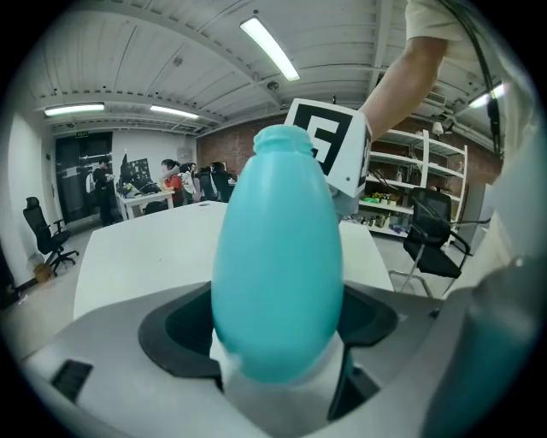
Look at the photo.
From the camera, how far is the surface at column 375, row 221 in cm?
233.1 cm
What's the camera's distance to the surface at column 226, row 111 in cm?
338.9 cm
In this picture, how far from the camera is the surface at column 196, row 147 in cm?
478.1 cm
